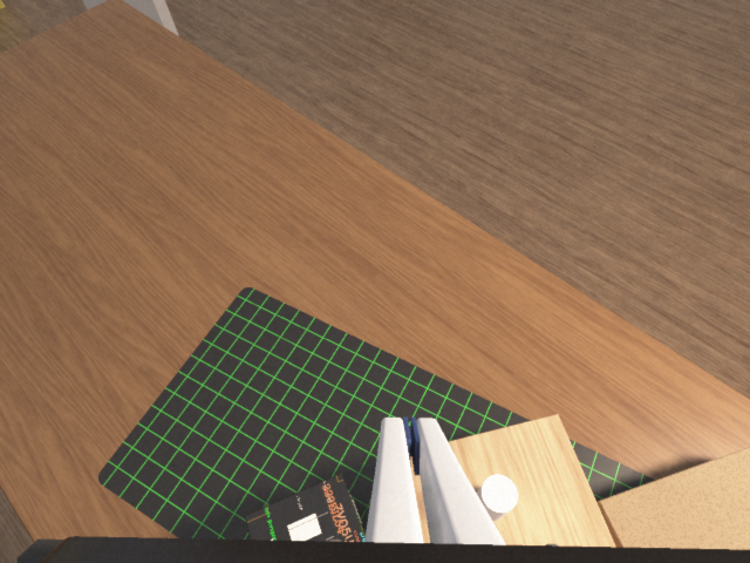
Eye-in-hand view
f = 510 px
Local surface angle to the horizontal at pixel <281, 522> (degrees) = 0
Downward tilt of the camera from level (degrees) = 58
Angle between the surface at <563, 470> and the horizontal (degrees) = 0
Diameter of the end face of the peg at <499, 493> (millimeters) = 23
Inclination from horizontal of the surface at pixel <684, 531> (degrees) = 0
